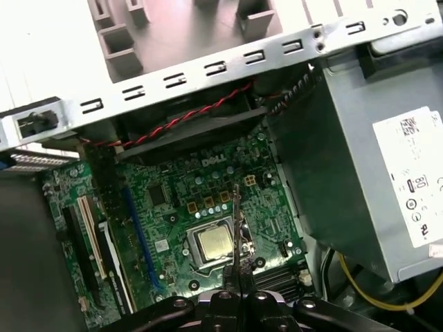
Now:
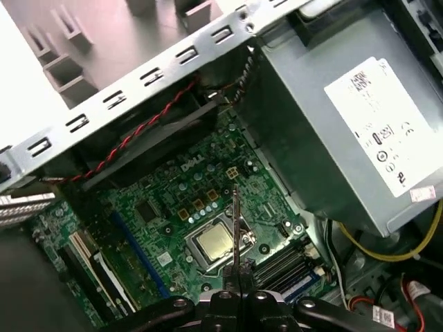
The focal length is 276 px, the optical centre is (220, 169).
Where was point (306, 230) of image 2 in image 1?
[305, 255]
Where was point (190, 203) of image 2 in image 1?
[201, 198]
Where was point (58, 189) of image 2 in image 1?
[84, 151]
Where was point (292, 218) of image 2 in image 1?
[295, 239]
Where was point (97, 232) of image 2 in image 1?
[109, 201]
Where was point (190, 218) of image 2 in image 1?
[197, 213]
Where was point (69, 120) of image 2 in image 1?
[126, 88]
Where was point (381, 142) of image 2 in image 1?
[413, 190]
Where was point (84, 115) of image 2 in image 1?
[141, 87]
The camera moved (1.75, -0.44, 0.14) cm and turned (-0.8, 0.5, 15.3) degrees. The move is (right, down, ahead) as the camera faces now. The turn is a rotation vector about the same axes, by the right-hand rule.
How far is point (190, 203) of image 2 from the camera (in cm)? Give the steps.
Same point in image 1: (201, 198)
Lens distortion: small
With the camera's turn undone = (201, 198) rotated by (0.8, -0.5, -15.3) degrees = (206, 198)
Disparity in x = 206 − 190 = 16 px
Pixels from centre = 206 − 220 = -14 px
Depth = (focal length × move right − pixels from centre × move ahead) ÷ disparity = (276 × 1.75 − (-14) × 0.14) ÷ 16 = (483 − (-1.96)) ÷ 16 = 484.96 ÷ 16 = 30.3 cm
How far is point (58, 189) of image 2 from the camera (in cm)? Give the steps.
Same point in image 1: (84, 151)
Lens distortion: small
With the camera's turn undone = (84, 151) rotated by (0.8, -0.5, -15.3) degrees = (81, 184)
Disparity in x = 81 − 58 = 23 px
Pixels from centre = 81 − 220 = -139 px
Depth = (focal length × move right − pixels from centre × move ahead) ÷ disparity = (276 × 1.75 − (-139) × 0.14) ÷ 23 = (483 − (-19.46)) ÷ 23 = 502.46 ÷ 23 = 21.8 cm
